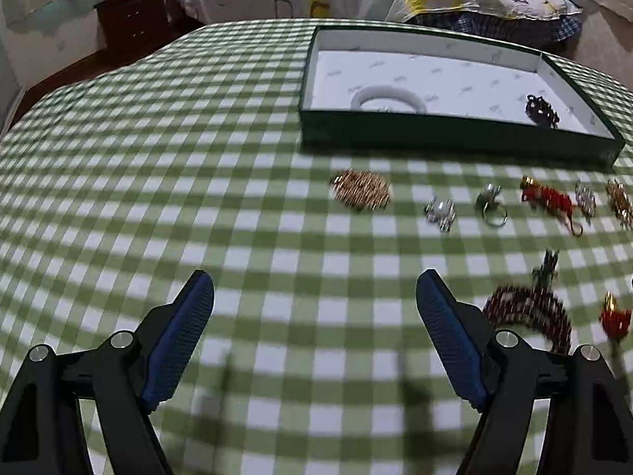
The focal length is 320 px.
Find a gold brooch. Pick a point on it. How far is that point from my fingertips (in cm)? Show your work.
Where the fingertips would meet: at (315, 275), depth ≈ 13.1 cm
Gold brooch: at (361, 190), depth ≈ 21.3 cm
Forward = object depth − fingertip depth = 21.3 − 13.1 = 8.2 cm
Right of the fingertips ≈ 3.1 cm
Down from the fingertips ≈ -3.6 cm
Distance = √(forward² + right² + down²) = √(8.2² + 3.1² + (-3.6)²) = 9.5 cm
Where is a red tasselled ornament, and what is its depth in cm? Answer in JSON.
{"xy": [552, 200], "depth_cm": 19.0}
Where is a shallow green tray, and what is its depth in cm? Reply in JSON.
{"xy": [461, 133], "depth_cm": 22.4}
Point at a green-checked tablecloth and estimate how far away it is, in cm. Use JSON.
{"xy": [119, 180], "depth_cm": 23.0}
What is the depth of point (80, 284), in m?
0.162
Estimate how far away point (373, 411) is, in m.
0.120
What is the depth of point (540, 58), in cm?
34.7
